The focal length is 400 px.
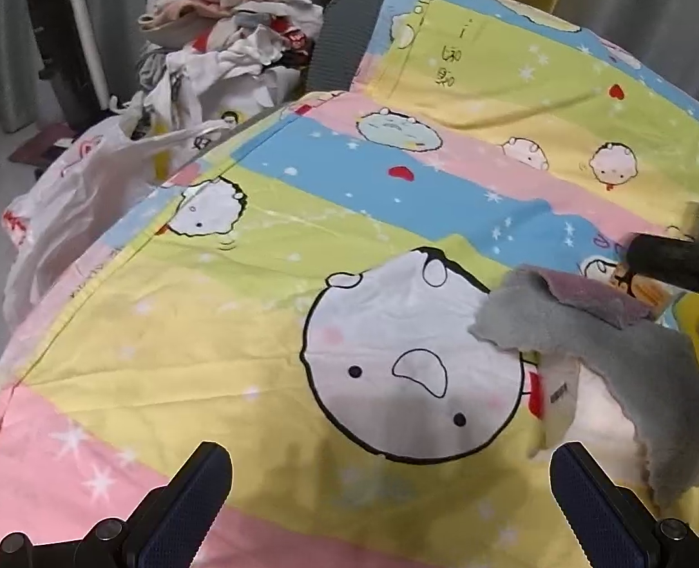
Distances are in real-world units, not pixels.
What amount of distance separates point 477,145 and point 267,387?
0.390 meters

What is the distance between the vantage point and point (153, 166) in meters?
0.458

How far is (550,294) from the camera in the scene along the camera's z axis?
22.8 cm

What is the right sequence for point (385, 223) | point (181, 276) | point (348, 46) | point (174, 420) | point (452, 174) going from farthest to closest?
1. point (348, 46)
2. point (452, 174)
3. point (385, 223)
4. point (181, 276)
5. point (174, 420)

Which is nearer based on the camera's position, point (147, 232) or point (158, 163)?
point (147, 232)

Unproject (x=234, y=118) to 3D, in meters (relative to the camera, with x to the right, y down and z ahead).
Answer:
(-0.175, -0.249, 0.544)

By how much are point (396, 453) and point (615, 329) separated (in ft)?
0.499

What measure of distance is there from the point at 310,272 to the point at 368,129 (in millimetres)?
229

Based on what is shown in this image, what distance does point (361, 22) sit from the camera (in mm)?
469

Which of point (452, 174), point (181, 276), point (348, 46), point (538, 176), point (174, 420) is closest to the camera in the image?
point (174, 420)

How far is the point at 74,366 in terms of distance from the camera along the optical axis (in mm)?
190

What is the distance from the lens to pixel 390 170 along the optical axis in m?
0.371

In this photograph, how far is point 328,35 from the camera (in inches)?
19.82

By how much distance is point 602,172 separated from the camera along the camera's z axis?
0.461 meters

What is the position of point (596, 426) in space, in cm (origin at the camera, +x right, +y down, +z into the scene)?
(12.8, 7.1, 16.7)

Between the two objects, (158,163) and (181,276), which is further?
(158,163)

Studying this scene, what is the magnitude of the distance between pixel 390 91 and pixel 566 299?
402 mm

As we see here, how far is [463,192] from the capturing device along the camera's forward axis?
370 millimetres

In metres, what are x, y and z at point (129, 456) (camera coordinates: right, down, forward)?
(-0.115, 0.083, 0.166)

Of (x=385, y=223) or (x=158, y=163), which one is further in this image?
(x=158, y=163)

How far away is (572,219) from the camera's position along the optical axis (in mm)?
374

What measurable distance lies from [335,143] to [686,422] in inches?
14.90

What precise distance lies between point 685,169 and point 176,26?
2.504 ft
